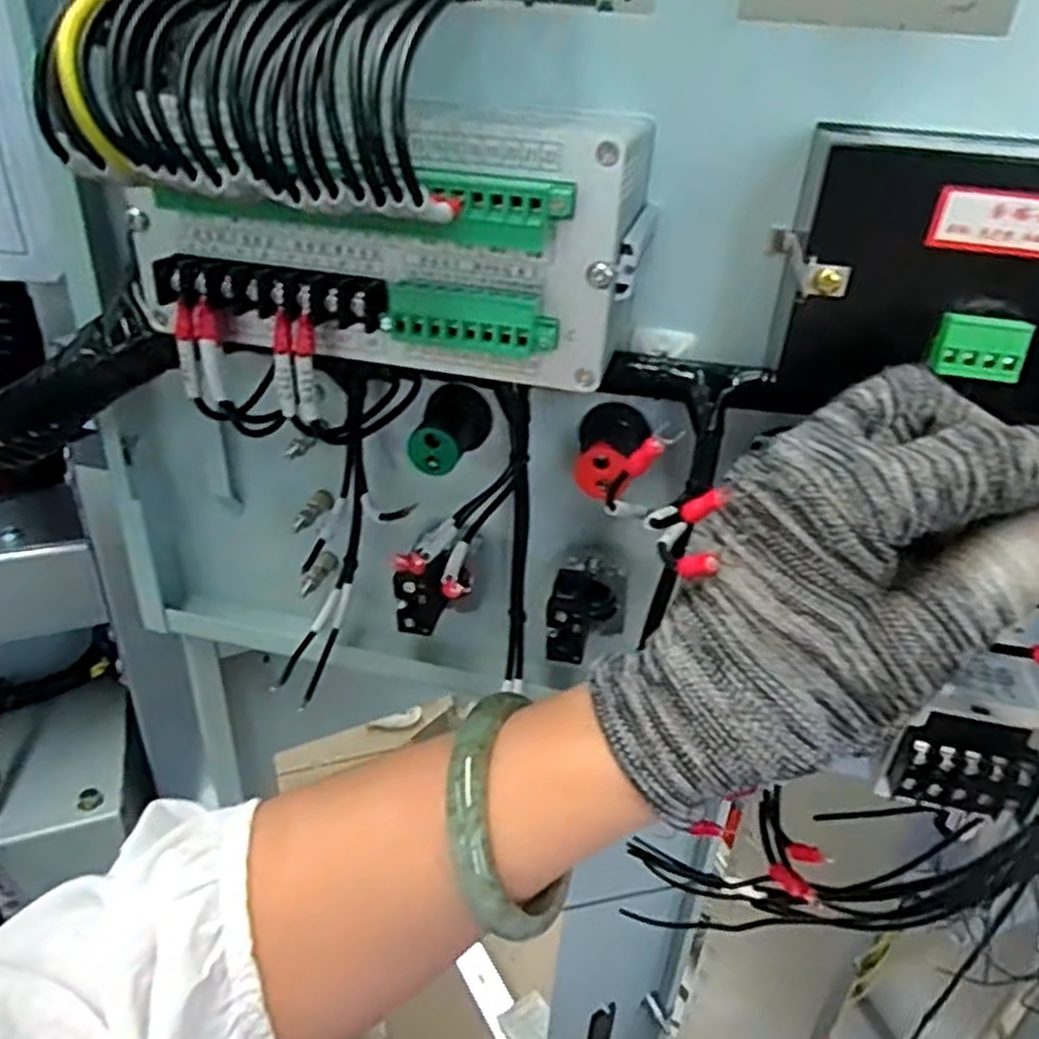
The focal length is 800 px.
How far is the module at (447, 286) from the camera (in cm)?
22.3
